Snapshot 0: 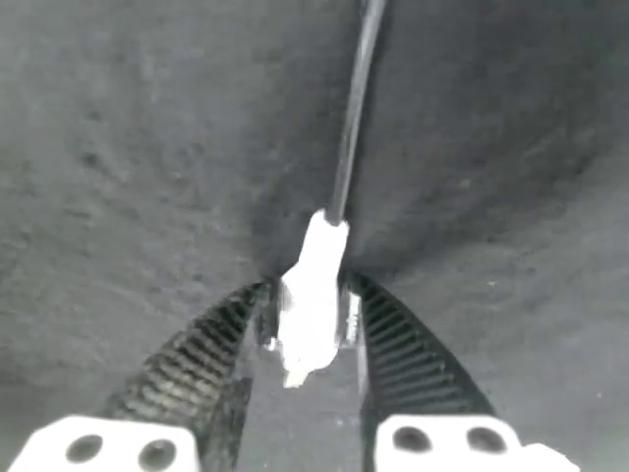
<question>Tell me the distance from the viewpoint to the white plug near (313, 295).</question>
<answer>0.116 m.</answer>
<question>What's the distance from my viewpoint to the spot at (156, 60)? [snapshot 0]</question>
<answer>0.083 m.</answer>
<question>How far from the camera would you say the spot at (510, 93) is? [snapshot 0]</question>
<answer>0.091 m.</answer>
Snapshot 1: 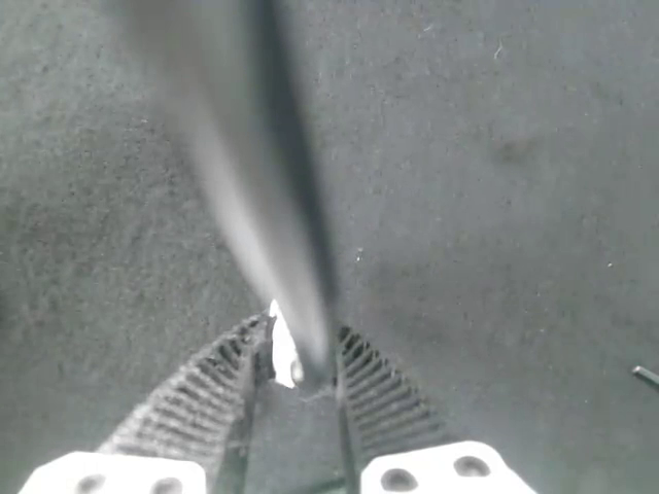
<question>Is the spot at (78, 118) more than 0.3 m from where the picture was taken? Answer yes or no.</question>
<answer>No.</answer>
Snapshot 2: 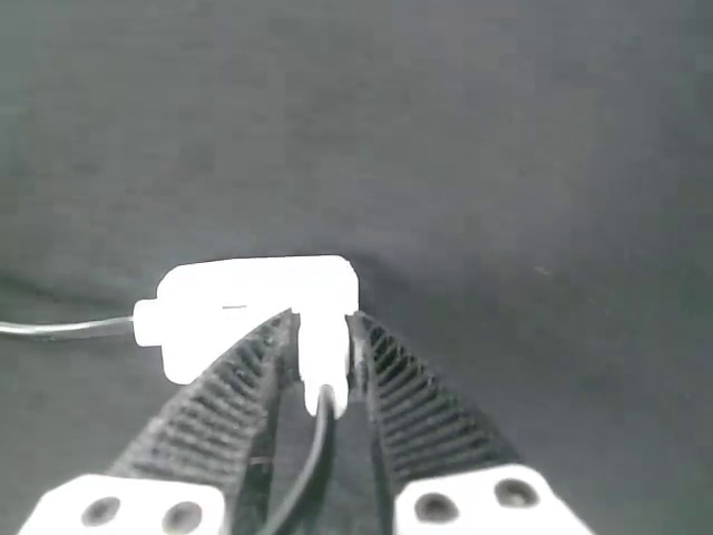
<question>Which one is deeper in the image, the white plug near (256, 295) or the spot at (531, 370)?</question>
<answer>The spot at (531, 370).</answer>
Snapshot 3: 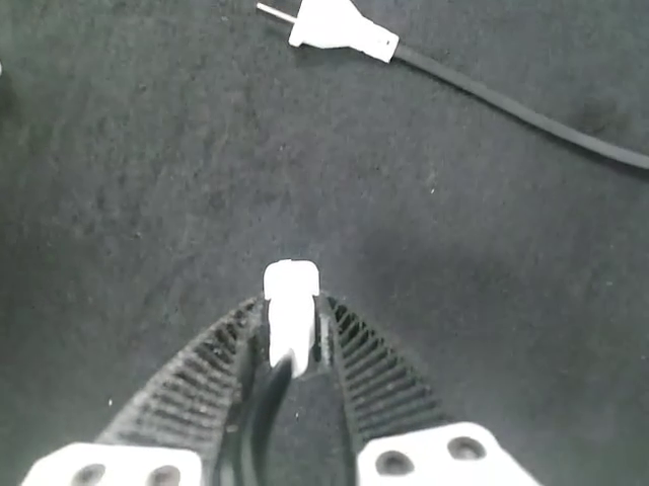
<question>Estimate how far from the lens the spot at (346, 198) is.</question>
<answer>0.179 m.</answer>
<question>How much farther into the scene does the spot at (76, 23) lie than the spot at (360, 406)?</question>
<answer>0.083 m.</answer>
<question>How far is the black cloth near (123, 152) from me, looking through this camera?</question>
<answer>0.172 m.</answer>
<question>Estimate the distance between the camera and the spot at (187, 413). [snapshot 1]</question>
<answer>0.087 m.</answer>
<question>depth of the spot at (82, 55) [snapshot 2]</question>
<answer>0.122 m.</answer>
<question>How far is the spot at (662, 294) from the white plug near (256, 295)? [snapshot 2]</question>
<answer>0.111 m.</answer>
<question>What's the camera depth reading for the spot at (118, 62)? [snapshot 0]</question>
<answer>0.083 m.</answer>
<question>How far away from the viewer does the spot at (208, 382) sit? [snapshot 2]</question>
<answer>0.096 m.</answer>
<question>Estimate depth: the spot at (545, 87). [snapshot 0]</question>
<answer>0.091 m.</answer>
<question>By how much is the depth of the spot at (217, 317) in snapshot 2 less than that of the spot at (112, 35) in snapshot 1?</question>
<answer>0.058 m.</answer>
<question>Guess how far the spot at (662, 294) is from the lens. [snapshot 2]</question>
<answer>0.141 m.</answer>
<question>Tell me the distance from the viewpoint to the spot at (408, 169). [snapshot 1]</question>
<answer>0.191 m.</answer>
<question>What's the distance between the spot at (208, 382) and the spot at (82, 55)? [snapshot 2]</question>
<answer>0.086 m.</answer>
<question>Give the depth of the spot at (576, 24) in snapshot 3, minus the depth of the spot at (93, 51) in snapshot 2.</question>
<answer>0.059 m.</answer>
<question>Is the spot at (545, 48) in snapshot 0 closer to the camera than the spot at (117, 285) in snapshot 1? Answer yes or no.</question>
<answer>Yes.</answer>
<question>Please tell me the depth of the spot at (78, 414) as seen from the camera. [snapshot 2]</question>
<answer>0.144 m.</answer>
